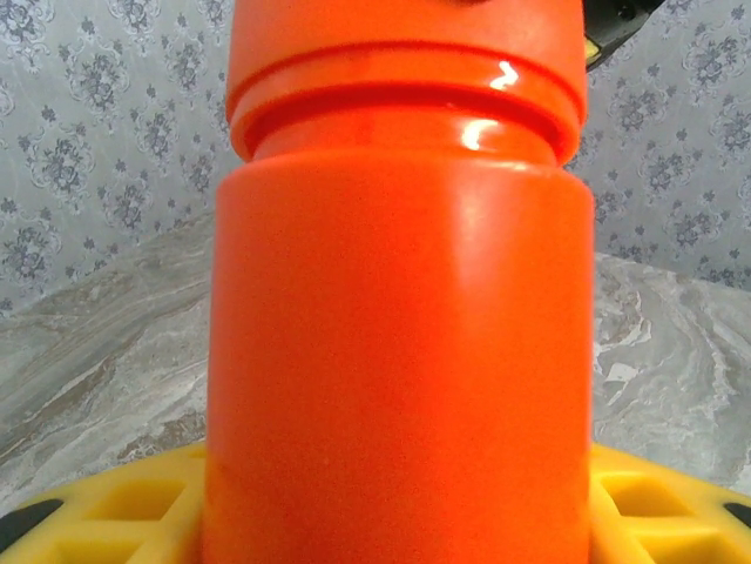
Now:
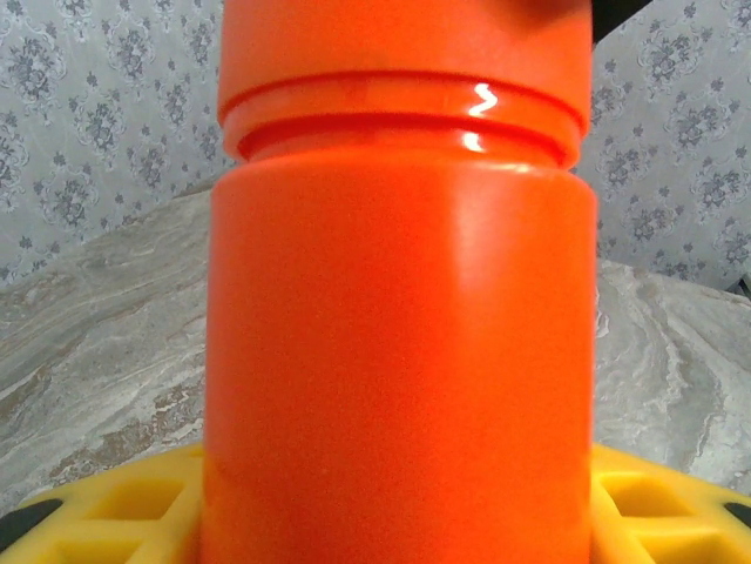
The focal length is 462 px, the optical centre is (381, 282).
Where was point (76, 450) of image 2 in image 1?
[140, 436]
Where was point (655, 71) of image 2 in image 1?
[700, 74]
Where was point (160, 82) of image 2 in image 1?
[210, 93]
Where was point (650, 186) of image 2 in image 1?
[694, 190]
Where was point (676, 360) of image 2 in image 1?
[723, 366]
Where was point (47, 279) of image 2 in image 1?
[108, 277]
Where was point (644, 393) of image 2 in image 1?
[690, 398]
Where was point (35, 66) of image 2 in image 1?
[103, 80]
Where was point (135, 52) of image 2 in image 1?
[190, 65]
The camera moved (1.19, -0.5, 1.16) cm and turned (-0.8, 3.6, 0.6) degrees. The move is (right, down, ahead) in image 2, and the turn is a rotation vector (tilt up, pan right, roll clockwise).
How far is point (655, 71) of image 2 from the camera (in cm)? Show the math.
In image 1: (700, 74)
Lens distortion: small
Without the rotation = (700, 74) rotated by (0.8, -3.6, -0.6) degrees = (659, 72)
Parallax in x = 659 - 655 = 4 px, too small to triangulate
Estimated depth: about 52.5 cm
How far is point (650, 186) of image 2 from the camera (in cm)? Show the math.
In image 1: (694, 190)
Lens distortion: small
Without the rotation = (694, 190) rotated by (0.8, -3.6, -0.6) degrees = (653, 184)
Parallax in x = 653 - 650 = 3 px, too small to triangulate
Estimated depth: about 58.6 cm
